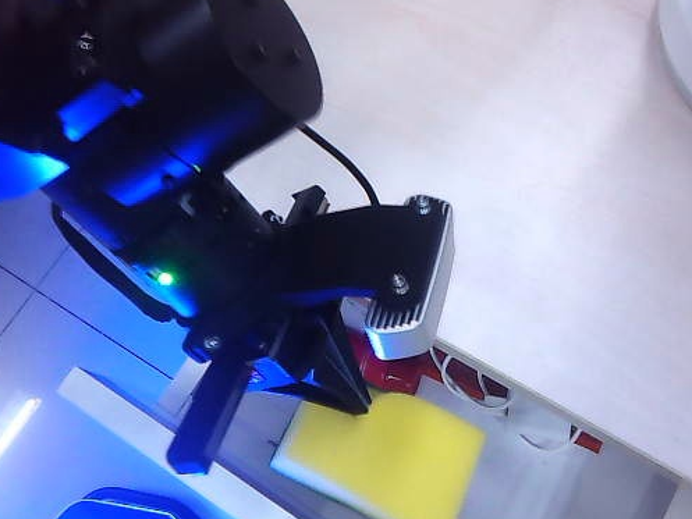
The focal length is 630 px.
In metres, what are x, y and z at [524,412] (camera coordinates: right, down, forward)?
(0.134, 0.115, 0.470)

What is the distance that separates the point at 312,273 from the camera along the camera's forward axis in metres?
0.266

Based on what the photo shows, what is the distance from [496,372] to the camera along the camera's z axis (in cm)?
35.3

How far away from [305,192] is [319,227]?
7.8 centimetres

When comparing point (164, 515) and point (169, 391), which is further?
point (164, 515)

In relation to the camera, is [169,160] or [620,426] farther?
[620,426]

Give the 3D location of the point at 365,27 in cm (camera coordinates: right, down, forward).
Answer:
(1.4, -16.2, 45.0)

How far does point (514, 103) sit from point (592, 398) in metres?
0.192

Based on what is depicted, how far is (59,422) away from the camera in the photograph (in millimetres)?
1153

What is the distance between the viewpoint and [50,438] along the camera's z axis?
1.145 m

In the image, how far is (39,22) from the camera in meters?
0.207

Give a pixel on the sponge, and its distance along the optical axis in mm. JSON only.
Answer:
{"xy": [386, 464], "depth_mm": 336}

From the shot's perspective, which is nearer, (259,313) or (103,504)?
(259,313)

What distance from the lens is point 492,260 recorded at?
1.233ft

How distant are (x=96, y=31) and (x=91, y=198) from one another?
60mm

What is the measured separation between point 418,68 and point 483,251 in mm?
138

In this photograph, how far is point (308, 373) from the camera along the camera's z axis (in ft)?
0.948

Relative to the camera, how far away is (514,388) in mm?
359
